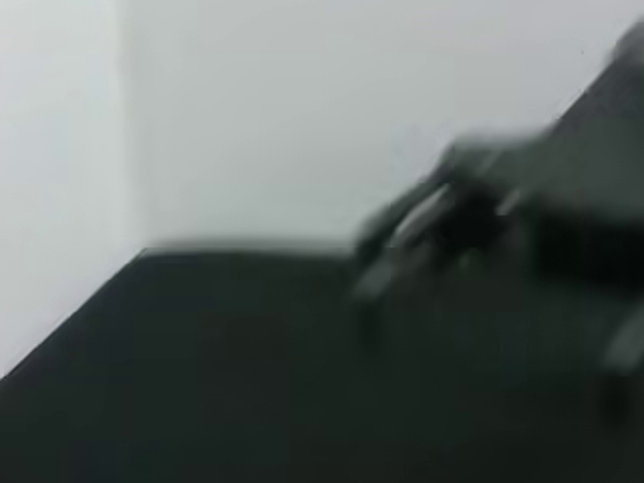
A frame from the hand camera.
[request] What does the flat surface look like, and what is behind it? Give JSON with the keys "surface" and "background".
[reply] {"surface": "dark, nearly black, and plain", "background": "plain white or pale grey walls"}
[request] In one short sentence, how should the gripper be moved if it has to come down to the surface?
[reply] Lower it slowly and stop at light contact so the fingers don't hit the surface hard.
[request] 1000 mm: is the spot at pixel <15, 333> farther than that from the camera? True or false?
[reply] False.
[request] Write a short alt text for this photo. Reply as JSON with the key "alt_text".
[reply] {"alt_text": "Blurry view of a dark gripper or robotic hand over a dark surface, with pale walls behind"}
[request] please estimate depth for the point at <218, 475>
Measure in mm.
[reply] 658 mm.
